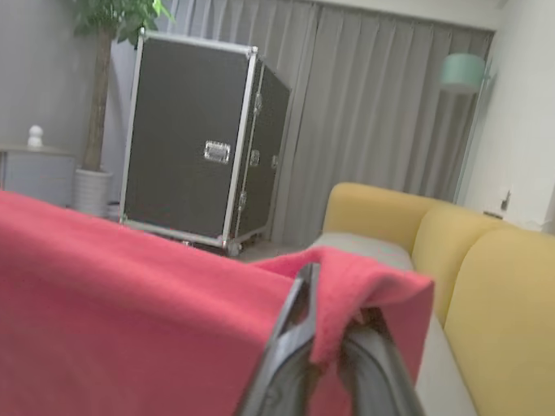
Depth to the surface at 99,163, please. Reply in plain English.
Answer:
The z-distance from the camera to the surface at 99,163 is 323.7 cm.
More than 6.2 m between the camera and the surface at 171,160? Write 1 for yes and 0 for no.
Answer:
0
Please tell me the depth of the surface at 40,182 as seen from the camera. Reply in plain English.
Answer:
Looking through the camera, the surface at 40,182 is about 259.0 cm away.
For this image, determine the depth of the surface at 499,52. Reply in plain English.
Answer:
Relative to the camera, the surface at 499,52 sits at a depth of 280.2 cm.
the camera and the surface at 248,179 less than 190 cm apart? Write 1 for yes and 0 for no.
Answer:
0
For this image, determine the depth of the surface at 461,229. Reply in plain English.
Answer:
Seen from the camera, the surface at 461,229 lies at a depth of 140.4 cm.
